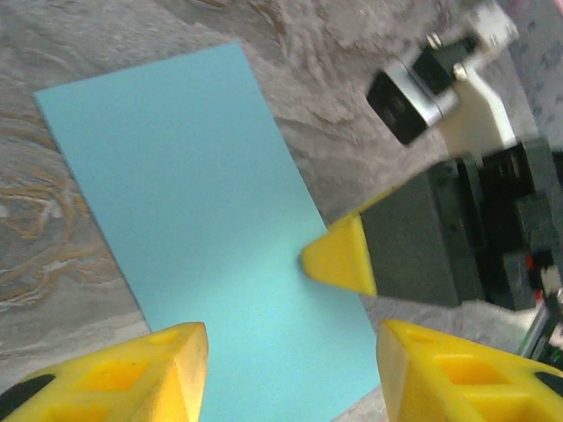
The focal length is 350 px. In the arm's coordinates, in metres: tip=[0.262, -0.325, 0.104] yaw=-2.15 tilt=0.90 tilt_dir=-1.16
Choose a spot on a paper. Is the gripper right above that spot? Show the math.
Paper: pixel (194, 202)
Where the gripper would land: (184, 324)
Error right in the picture ≈ 0.000 m
Error up in the picture ≈ 0.060 m
Picture right, in the arm's axes = (cos(yaw), sin(yaw)) = (cos(-2.15), sin(-2.15)) = (-0.547, -0.837)
Picture up, in the arm's axes = (-sin(yaw), cos(yaw)) = (0.837, -0.547)
Move = error right × picture right + error up × picture up = 0.000 × (-0.547, -0.837) + 0.060 × (0.837, -0.547) = (0.050, -0.033) m
New position = tip + move = (0.262, -0.325) + (0.050, -0.033) = (0.312, -0.358) m
Distance to move = √(0.050² + (-0.033)²) = 0.060 m
Lined up (within 0.02 m)? 0.060 ≥ 0.02, so no
